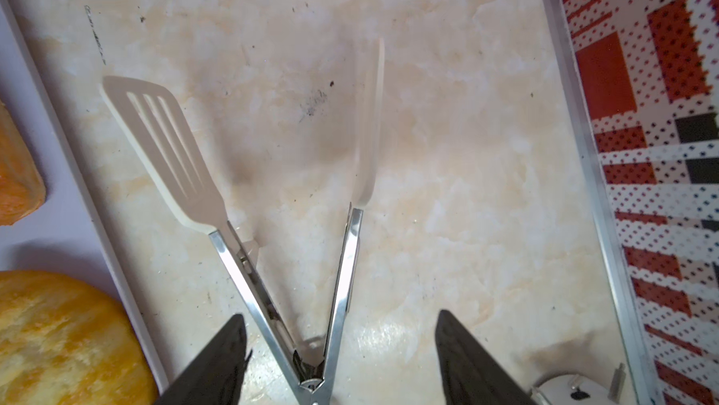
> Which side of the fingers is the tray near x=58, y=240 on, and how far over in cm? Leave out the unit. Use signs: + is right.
-19.2
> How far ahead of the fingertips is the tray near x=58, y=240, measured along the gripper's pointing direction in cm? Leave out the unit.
8.8
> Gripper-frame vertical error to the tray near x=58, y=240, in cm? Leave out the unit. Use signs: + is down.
3.3
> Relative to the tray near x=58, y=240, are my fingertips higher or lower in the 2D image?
lower
